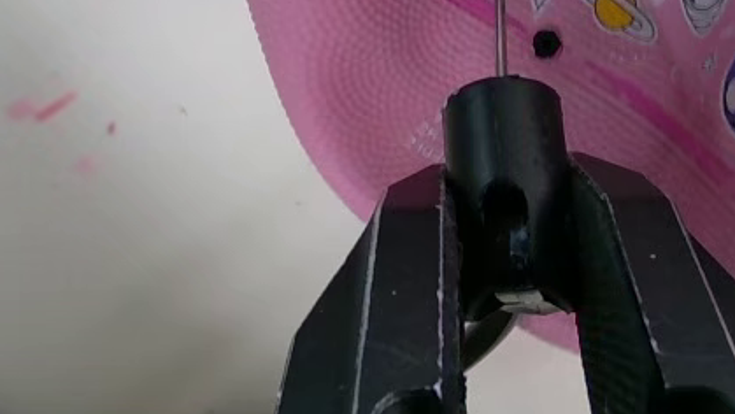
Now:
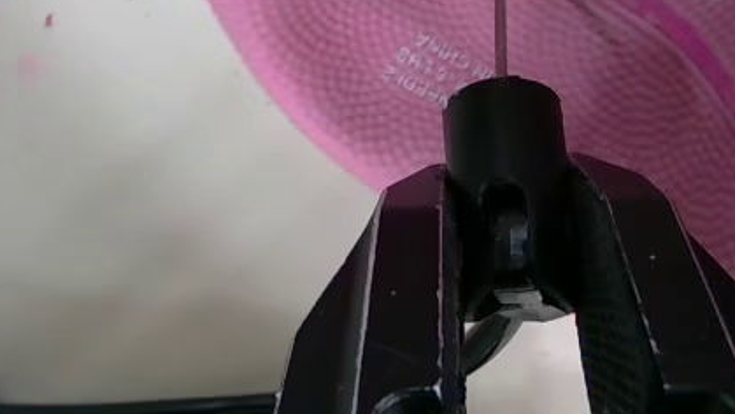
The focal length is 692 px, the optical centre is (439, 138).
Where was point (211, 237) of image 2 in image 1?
[237, 321]
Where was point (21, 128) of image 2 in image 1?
[74, 220]
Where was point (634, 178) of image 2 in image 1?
on the gripper
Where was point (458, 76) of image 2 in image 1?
hidden
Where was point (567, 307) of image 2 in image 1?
on the gripper
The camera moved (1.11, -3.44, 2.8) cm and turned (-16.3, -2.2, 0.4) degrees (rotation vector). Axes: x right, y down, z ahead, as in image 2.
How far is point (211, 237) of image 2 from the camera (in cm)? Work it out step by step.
Same point in image 1: (237, 321)
Lens distortion: small
Without the rotation = (237, 321) rotated by (16.3, 2.2, -0.4) degrees = (272, 120)
Disparity in y = 120 - 237 = -117 px
Pixels from centre = 120 - 138 = -18 px
Depth = (focal length * move down - pixels from centre * move ahead) / disparity = (692 * (-3.44) - (-18) * 2.8) / (-117) = (-2380.48 - (-50.4)) / (-117) = -2330.08 / (-117) = 19.9 cm
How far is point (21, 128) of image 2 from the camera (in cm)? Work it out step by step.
Same point in image 1: (74, 220)
Lens distortion: small
Without the rotation = (74, 220) rotated by (16.3, 2.2, -0.4) degrees = (105, 24)
Disparity in y = 24 - 128 = -104 px
Pixels from centre = 24 - 138 = -114 px
Depth = (focal length * move down - pixels from centre * move ahead) / disparity = (692 * (-3.44) - (-114) * 2.8) / (-104) = (-2380.48 - (-319.2)) / (-104) = -2061.28 / (-104) = 19.8 cm
